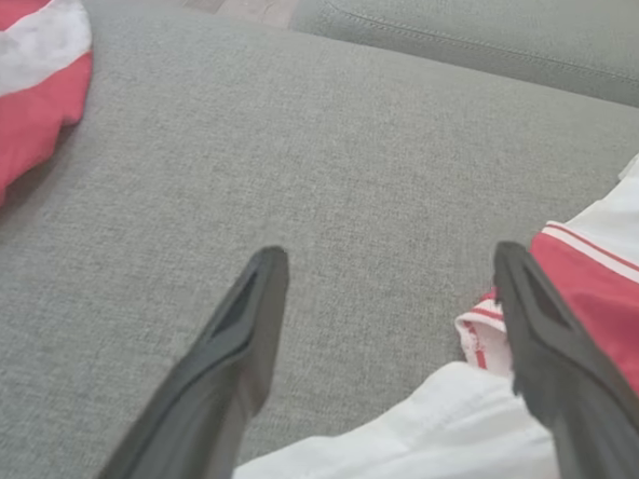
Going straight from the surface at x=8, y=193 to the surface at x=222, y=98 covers 12 cm.
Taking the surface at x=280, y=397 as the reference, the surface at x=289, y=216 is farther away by 6 cm.
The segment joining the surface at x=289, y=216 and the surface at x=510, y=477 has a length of 14 cm.
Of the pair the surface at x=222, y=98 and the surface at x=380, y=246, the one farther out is the surface at x=222, y=98.
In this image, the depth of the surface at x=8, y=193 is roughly 24 cm.
